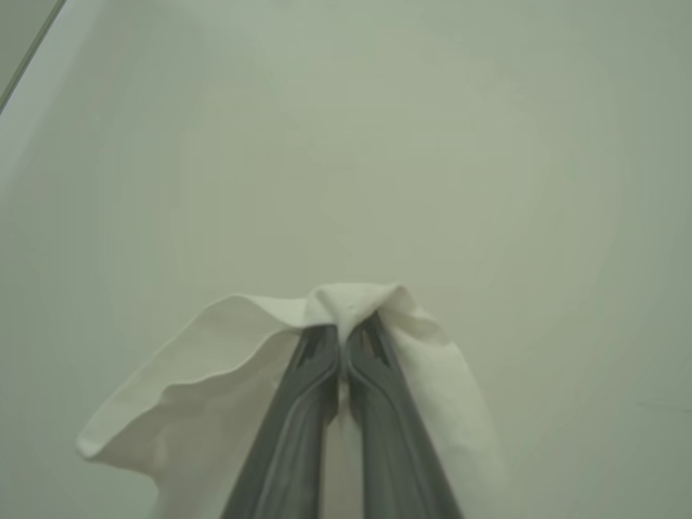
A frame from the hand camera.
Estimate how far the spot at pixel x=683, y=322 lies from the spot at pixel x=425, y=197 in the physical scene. 12.1 inches.
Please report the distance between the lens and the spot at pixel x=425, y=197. 19.7 inches.
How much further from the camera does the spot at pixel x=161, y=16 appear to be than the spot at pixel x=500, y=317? 8.4 inches.
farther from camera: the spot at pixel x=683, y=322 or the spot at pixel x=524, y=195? The spot at pixel x=524, y=195.
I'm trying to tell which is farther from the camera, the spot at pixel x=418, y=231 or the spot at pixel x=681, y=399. The spot at pixel x=418, y=231.
